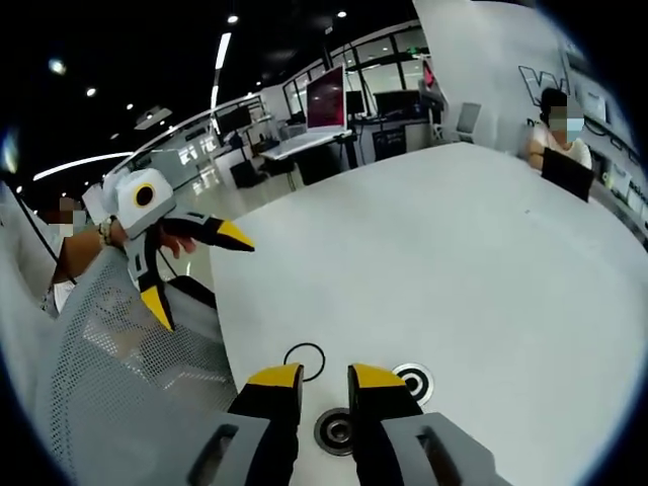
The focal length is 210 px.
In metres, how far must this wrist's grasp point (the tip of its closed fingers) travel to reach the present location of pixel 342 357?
0.077

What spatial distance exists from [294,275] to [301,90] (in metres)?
5.695

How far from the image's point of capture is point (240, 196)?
10.126 feet

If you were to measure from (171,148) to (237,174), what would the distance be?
8.864 feet

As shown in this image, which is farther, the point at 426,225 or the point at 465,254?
the point at 426,225

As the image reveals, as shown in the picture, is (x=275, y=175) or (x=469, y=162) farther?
(x=275, y=175)

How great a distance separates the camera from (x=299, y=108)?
4455 mm

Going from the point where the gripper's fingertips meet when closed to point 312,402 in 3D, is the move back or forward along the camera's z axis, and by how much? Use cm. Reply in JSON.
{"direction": "forward", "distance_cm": 3.8}

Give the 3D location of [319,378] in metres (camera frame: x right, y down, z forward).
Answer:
(-0.006, 0.112, 0.182)

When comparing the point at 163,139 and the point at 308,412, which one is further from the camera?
the point at 163,139

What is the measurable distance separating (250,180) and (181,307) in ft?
11.977

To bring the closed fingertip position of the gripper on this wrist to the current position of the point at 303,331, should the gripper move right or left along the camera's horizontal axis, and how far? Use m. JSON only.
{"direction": "left", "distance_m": 0.029}

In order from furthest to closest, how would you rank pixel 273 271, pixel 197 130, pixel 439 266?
pixel 197 130, pixel 273 271, pixel 439 266

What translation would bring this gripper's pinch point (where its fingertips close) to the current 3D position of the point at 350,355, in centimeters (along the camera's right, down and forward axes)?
(2.0, 3.2, 6.8)

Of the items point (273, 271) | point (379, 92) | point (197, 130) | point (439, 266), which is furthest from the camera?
point (197, 130)

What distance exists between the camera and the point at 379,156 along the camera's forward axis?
194.4 cm

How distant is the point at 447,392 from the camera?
0.140 metres

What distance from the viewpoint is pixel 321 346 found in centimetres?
20.8

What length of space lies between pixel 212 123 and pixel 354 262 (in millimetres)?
5650

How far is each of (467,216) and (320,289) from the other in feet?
0.964

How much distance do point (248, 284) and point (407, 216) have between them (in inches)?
11.48

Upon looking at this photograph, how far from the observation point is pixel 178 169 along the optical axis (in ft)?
13.254

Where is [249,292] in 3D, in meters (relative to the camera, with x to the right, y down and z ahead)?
(-0.110, 0.047, 0.294)

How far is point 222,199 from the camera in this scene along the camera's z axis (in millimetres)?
3216

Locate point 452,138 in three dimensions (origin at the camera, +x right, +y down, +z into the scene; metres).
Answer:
(1.373, -1.327, 1.756)

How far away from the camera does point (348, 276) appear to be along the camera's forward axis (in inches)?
10.90

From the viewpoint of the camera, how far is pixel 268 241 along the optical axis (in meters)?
0.388
